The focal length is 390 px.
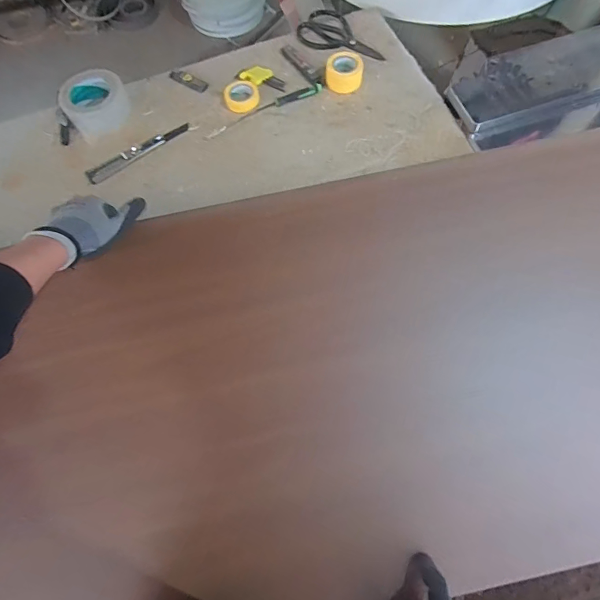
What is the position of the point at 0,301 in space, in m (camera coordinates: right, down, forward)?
(-0.284, 0.001, 0.373)

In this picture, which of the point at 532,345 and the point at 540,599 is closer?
the point at 532,345

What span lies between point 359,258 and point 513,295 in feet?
0.82

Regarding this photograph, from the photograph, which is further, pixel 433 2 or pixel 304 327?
pixel 433 2

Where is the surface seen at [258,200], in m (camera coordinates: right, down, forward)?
(-0.061, -0.148, 0.586)

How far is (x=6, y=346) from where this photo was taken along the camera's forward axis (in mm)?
384

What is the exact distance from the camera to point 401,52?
2.471 ft

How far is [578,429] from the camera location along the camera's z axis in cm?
58.6

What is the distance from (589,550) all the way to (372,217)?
545 millimetres

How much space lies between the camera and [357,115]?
716mm

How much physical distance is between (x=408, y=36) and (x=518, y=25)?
1004mm

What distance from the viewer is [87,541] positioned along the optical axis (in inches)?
19.01

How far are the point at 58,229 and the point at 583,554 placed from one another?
2.679 ft

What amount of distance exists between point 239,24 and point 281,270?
2050 mm

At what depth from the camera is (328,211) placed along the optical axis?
1.999 feet

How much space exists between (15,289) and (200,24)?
217.7 cm

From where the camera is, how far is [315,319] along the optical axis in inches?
23.91

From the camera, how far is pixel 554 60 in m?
0.71

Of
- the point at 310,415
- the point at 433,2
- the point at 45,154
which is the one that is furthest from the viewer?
the point at 433,2

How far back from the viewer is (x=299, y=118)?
0.72 m

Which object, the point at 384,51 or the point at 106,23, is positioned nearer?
the point at 384,51

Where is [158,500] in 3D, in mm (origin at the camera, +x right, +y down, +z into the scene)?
(-186, 264, 518)

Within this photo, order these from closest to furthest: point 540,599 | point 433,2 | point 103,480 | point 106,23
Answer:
point 103,480 < point 433,2 < point 540,599 < point 106,23
